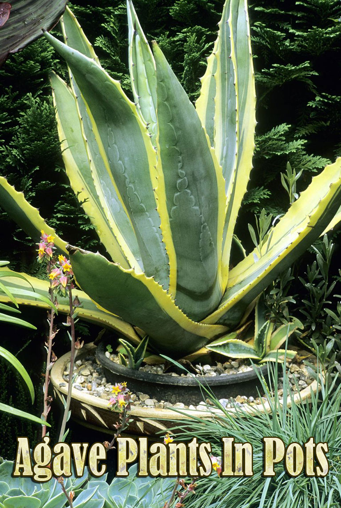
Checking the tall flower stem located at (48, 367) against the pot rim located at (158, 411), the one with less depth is the tall flower stem.
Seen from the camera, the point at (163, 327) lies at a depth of 135 centimeters.
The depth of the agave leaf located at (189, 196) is 128 centimeters.
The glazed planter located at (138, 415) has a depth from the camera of 129 centimeters.
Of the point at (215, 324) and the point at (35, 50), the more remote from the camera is the point at (35, 50).
